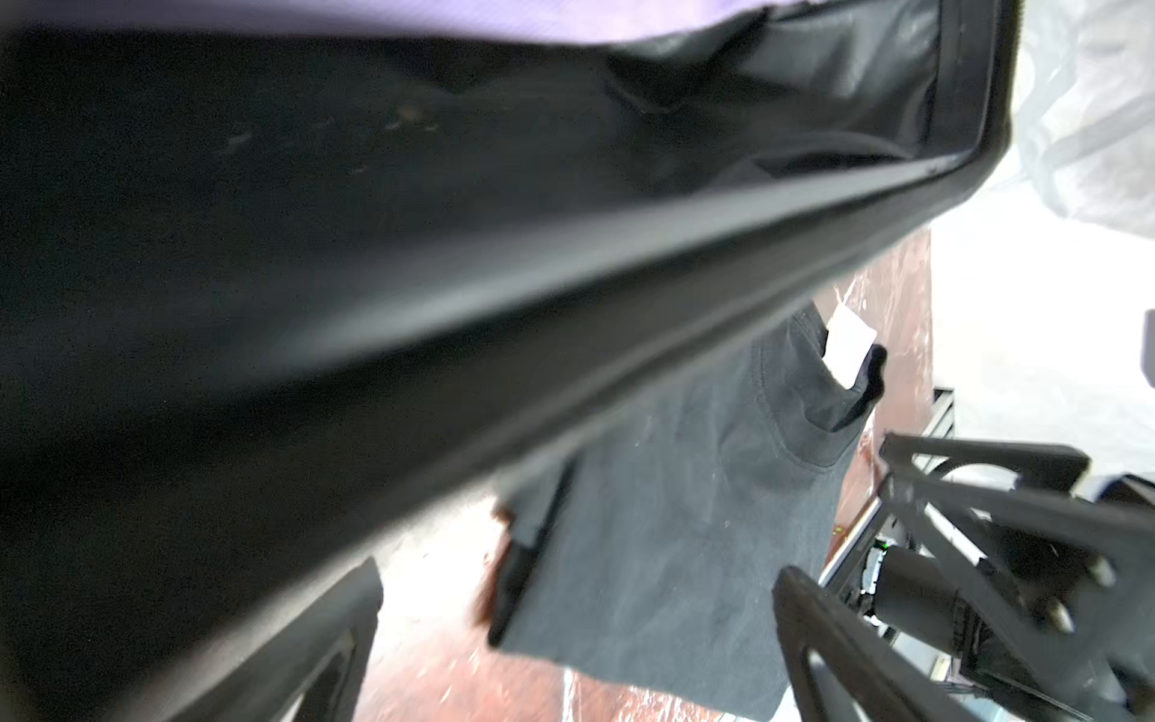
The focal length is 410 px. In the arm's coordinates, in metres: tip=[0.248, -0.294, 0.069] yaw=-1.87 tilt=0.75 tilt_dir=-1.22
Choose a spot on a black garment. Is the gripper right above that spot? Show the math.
Black garment: at (699, 500)
Spot straight below the gripper: (470, 512)
Offset right in the picture ≈ 0.100 m
Offset up in the picture ≈ -0.012 m, after correcting for the viewing angle (in raw pixels, the point is above the landing spot)
Picture right, in the arm's axes = (cos(yaw), sin(yaw)) = (cos(-1.87), sin(-1.87)) = (-0.295, -0.956)
Picture up, in the arm's axes = (-sin(yaw), cos(yaw)) = (0.956, -0.295)
Move = offset right × picture right + offset up × picture up = 0.100 × (-0.295, -0.956) + (-0.012) × (0.956, -0.295) = (-0.041, -0.092) m
Target = tip + move = (0.248, -0.294) + (-0.041, -0.092) = (0.207, -0.386) m
Length of the move = √((-0.041)² + (-0.092)²) = 0.101 m
Lined up (within 0.02 m)? 0.101 ≥ 0.02, so no
